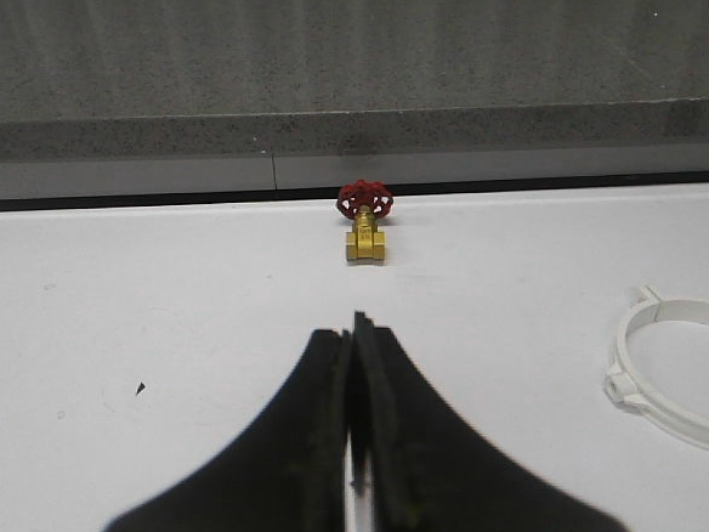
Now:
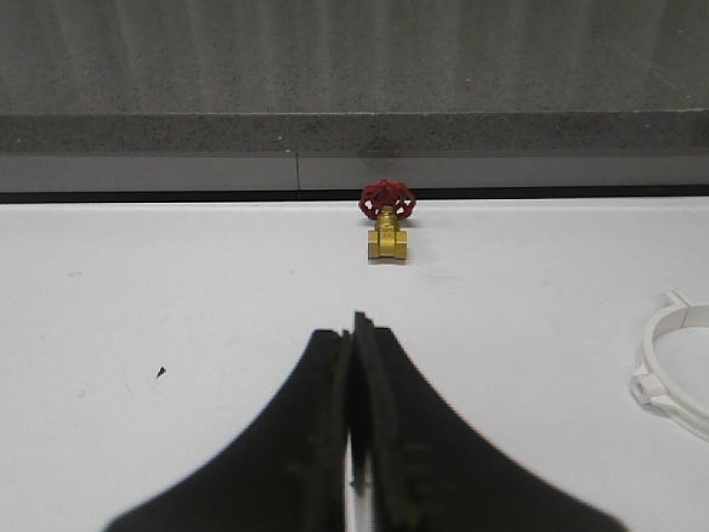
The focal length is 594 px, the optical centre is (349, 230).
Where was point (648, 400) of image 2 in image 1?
[621, 399]
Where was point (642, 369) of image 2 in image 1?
[616, 368]
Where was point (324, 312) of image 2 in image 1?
[305, 318]
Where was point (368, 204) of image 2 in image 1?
[345, 204]
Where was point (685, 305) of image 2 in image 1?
[657, 300]
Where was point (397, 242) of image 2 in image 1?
[375, 243]
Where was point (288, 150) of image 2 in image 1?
[263, 150]
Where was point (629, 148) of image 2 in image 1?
[604, 140]
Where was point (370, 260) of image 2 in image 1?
[349, 262]
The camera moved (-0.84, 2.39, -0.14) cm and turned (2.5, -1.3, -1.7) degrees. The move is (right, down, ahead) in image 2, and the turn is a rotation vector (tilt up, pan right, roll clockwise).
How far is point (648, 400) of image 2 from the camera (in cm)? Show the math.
In image 1: (621, 399)
Lens distortion: small
Without the rotation = (621, 399) rotated by (-2.5, 1.3, 1.7) degrees = (636, 438)
Disparity in y = 438 − 400 = 38 px
Pixels from centre = 438 − 230 = 208 px
Depth = (focal length × move down − pixels from centre × move ahead) / disparity = (594 × 2.39 − 208 × (-0.14)) / 38 = (1419.66 − (-29.12)) / 38 = 1448.78 / 38 = 38.1 cm
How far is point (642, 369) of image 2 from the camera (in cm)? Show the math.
In image 1: (616, 368)
Lens distortion: small
Without the rotation = (616, 368) rotated by (-2.5, 1.3, 1.7) degrees = (631, 406)
Disparity in y = 406 − 369 = 37 px
Pixels from centre = 406 − 230 = 176 px
Depth = (focal length × move down − pixels from centre × move ahead) / disparity = (594 × 2.39 − 176 × (-0.14)) / 37 = (1419.66 − (-24.64)) / 37 = 1444.3 / 37 = 39.0 cm
